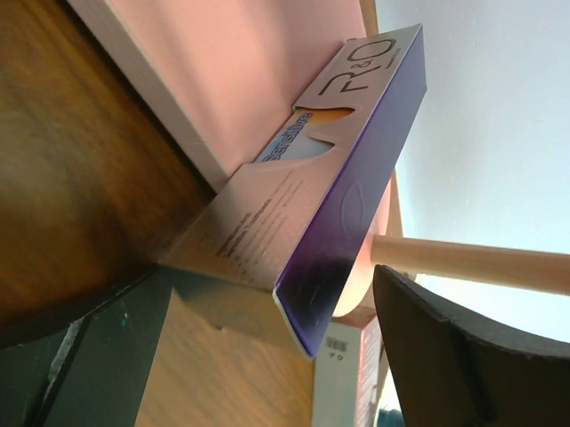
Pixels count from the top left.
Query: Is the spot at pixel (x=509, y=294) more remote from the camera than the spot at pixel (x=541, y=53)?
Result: Yes.
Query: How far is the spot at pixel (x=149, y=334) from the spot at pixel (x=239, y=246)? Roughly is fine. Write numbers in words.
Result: Five centimetres.
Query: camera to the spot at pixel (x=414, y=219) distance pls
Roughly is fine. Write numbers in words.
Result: Fifty-six centimetres.
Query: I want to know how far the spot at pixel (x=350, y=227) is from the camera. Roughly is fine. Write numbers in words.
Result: Thirteen centimetres.
